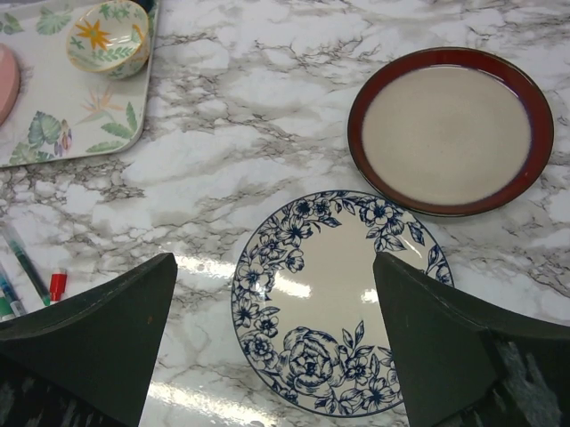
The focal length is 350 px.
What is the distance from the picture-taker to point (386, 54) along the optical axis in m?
0.435

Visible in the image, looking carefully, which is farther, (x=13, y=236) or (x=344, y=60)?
(x=13, y=236)

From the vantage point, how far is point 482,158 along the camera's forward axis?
0.363m

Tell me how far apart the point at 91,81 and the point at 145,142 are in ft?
0.501

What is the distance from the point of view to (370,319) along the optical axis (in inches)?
13.40

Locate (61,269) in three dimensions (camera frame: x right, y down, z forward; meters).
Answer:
(-0.291, 0.070, 0.444)

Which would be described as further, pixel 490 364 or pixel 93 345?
pixel 93 345

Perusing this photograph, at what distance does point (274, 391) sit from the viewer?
0.348 meters

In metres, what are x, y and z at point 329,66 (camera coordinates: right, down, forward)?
(0.054, -0.192, 0.449)

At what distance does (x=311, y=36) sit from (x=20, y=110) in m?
0.458

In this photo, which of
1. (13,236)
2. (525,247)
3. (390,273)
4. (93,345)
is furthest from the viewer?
(13,236)

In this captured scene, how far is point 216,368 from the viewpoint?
36.7 centimetres

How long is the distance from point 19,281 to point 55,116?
0.242 metres

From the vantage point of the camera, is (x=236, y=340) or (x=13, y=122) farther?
(x=13, y=122)

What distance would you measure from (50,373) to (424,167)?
37.1 centimetres

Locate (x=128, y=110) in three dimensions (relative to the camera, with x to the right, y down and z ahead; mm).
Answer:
(-225, -148, 492)

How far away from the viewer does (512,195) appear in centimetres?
33.4

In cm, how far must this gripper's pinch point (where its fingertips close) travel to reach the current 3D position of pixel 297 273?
22.6

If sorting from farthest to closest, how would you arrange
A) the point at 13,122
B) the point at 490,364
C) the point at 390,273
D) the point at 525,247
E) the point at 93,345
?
the point at 13,122 → the point at 525,247 → the point at 390,273 → the point at 93,345 → the point at 490,364

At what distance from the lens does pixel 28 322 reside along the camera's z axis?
81 millimetres

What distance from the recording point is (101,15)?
49.3cm

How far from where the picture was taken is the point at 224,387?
360 millimetres

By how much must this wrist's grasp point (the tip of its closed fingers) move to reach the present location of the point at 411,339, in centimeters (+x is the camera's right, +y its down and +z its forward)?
(4.4, 1.8, -4.3)

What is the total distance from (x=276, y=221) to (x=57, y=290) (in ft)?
0.961

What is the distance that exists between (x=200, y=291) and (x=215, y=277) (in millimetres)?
23

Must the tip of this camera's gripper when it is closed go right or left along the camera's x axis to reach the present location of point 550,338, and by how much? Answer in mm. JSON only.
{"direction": "right", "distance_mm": 45}

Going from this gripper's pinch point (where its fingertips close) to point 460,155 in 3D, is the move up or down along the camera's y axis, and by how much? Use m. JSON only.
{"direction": "up", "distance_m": 0.084}
